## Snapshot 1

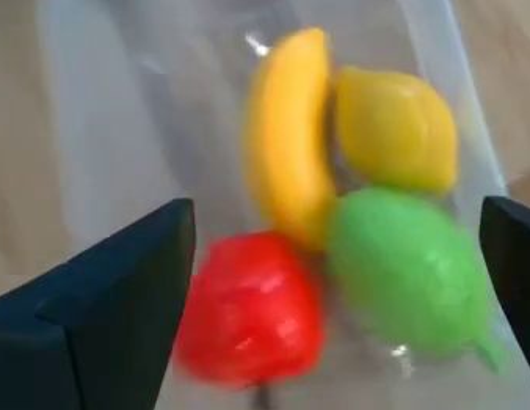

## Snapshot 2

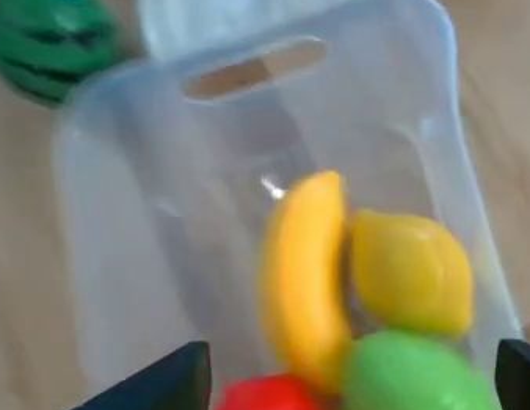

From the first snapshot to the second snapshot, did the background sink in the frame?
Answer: yes
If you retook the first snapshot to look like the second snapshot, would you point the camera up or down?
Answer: up
